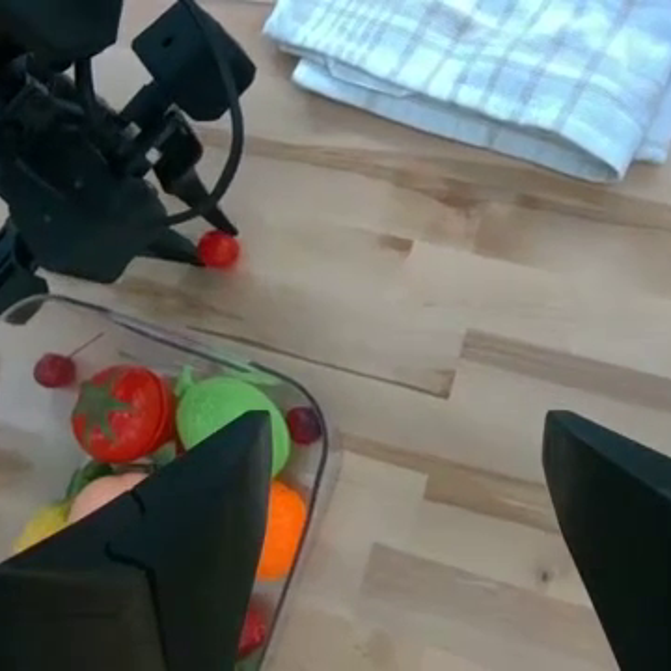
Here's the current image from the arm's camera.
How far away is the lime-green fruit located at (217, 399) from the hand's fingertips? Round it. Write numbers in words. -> twenty-three centimetres
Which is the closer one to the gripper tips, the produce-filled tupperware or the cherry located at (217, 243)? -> the cherry
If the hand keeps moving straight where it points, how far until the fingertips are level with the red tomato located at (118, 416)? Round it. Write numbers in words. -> nineteen centimetres
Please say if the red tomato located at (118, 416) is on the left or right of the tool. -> left
